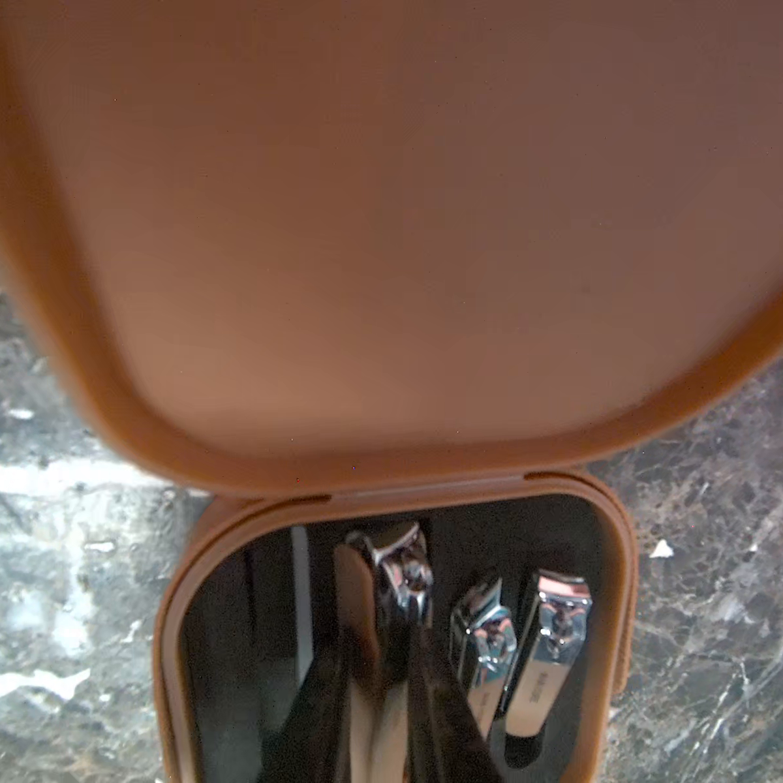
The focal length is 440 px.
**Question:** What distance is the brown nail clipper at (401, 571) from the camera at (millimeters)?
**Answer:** 90 millimetres.

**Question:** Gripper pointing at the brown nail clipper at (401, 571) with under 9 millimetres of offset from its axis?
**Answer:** No.

